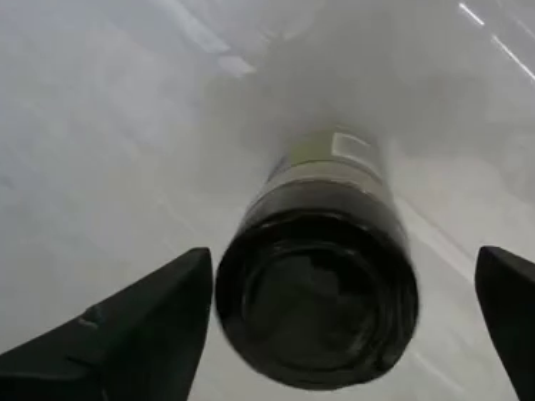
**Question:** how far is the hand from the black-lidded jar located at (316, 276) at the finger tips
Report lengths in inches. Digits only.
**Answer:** 0.7

